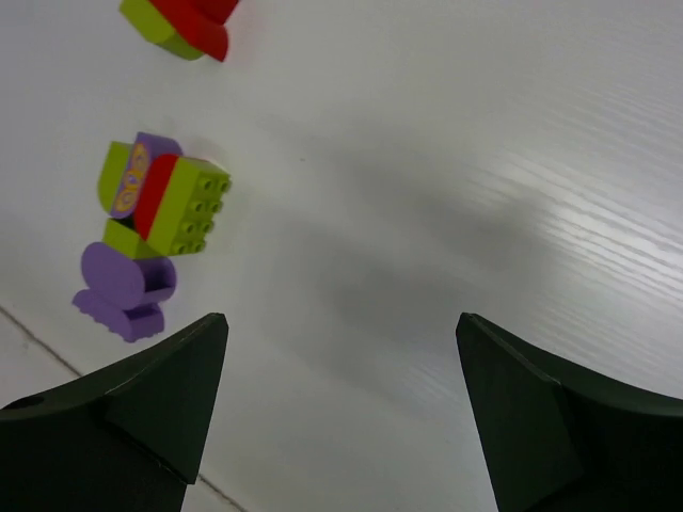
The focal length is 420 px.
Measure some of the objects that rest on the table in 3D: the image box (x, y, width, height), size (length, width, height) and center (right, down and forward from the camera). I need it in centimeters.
1. toy building block figure: [134, 156, 97, 100]; [6.5, 4.2, 3.0]; [-10.6, -3.6, 28.5] cm

